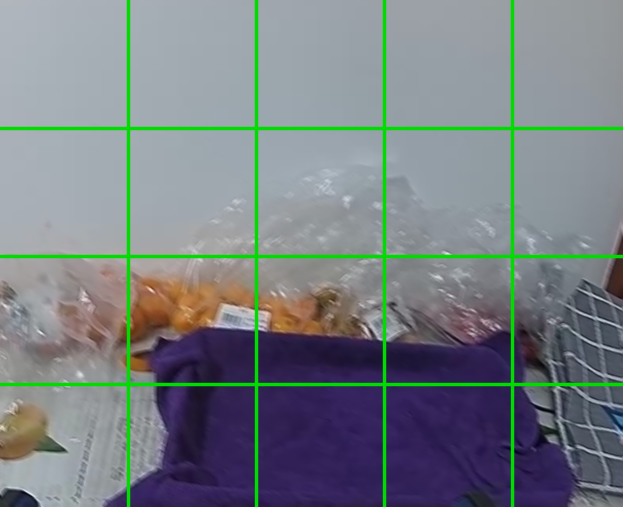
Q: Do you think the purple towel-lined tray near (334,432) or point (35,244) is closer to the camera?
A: purple towel-lined tray near (334,432)
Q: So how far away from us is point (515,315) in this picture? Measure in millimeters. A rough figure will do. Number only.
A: 533
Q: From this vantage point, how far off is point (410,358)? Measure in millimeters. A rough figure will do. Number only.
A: 499
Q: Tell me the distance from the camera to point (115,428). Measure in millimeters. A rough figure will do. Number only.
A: 377
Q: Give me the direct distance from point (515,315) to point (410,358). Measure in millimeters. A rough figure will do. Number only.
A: 146
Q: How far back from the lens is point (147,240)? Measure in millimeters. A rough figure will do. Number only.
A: 584
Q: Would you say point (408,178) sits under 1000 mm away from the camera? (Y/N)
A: Y.
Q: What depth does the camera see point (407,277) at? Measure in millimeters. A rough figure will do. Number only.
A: 568
